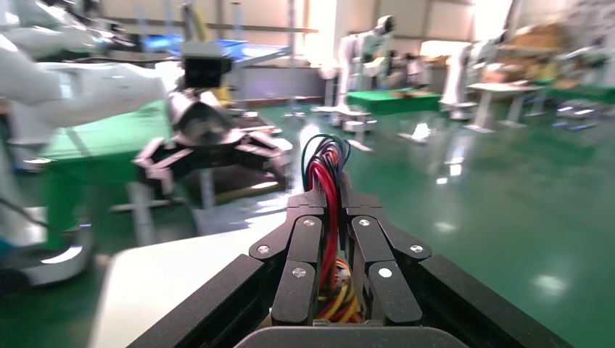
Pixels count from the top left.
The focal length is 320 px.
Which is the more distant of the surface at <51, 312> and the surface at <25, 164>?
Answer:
the surface at <25, 164>
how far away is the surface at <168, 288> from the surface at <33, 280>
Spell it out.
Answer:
one hundred thirty-three centimetres
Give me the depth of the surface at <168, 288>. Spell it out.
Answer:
eighty-five centimetres
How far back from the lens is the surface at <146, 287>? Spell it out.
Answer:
eighty-six centimetres
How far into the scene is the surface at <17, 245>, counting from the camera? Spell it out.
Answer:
one hundred fifty-nine centimetres
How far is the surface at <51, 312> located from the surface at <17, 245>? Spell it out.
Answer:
thirty-eight centimetres
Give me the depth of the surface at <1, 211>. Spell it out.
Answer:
one hundred fifty-nine centimetres
